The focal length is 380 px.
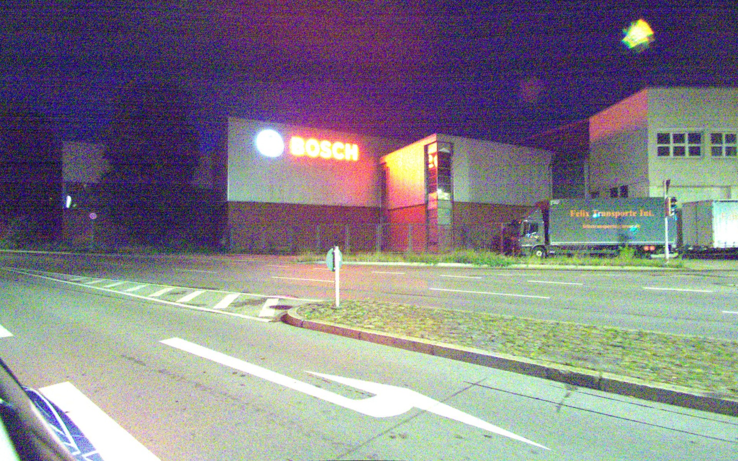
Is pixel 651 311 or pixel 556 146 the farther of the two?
pixel 556 146

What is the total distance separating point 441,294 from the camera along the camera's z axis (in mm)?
9468

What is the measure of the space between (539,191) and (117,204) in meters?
41.5

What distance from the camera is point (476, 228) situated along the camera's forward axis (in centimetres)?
3272

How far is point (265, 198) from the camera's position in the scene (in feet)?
114

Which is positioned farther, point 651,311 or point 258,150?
point 258,150

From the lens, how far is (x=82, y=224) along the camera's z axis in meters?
42.0

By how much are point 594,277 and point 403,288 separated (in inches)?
298

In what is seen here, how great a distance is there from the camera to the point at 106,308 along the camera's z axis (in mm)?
7953

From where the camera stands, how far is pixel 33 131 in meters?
47.6

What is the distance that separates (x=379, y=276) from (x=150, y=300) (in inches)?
289

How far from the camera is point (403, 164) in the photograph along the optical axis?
35641mm

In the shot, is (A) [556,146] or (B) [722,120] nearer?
(B) [722,120]

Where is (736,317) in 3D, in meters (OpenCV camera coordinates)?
(6.50, 1.49, 6.68)

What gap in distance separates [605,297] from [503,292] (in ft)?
7.26

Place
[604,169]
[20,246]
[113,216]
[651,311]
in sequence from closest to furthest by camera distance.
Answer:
1. [651,311]
2. [604,169]
3. [20,246]
4. [113,216]

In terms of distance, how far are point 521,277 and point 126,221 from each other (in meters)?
38.3

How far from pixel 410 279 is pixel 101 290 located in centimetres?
909

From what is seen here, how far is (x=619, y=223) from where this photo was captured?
23.6 metres

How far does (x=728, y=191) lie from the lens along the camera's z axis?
86.9ft

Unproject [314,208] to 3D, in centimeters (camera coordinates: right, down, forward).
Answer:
(-471, -190, 3690)

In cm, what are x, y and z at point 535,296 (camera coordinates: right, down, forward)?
(406, 153, 904)

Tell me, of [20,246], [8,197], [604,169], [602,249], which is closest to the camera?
[602,249]
